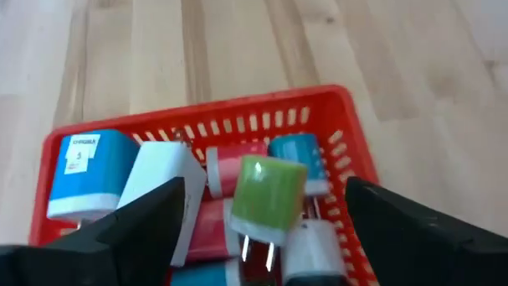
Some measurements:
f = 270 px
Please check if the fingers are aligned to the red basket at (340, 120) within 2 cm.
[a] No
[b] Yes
a
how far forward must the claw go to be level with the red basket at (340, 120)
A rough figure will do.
3 cm.
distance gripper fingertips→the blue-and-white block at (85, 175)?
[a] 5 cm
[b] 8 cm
b
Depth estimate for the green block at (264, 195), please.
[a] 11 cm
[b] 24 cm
a
